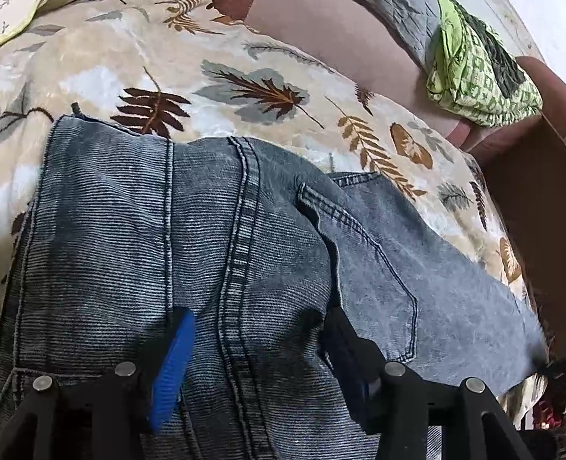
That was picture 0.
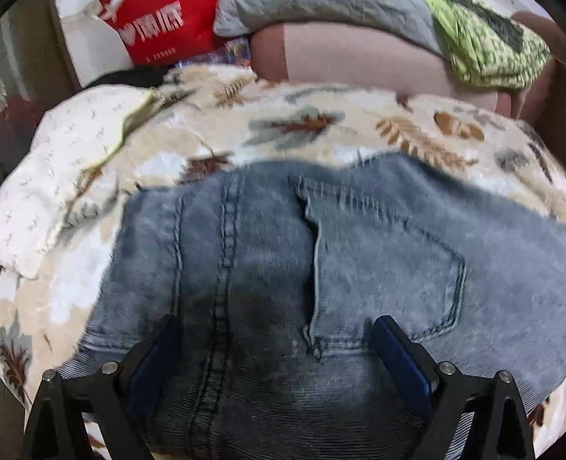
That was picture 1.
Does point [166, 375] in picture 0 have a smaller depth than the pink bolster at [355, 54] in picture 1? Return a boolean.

True

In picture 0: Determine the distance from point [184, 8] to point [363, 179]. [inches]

Approximately 14.2 inches.

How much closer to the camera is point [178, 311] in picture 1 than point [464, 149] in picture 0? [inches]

25.8 inches.

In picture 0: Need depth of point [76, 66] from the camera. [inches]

Approximately 5.2 inches.

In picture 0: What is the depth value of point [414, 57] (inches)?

Approximately 21.4 inches.

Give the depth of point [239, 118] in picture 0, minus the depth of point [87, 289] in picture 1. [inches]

3.6 inches.

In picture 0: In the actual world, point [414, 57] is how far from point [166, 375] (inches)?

Approximately 29.2 inches.

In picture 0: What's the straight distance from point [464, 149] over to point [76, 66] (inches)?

Approximately 38.3 inches.

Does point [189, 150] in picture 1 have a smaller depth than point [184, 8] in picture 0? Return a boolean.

True

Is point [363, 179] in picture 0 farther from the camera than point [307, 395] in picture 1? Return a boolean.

True

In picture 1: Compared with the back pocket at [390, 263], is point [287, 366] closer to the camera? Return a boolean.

True

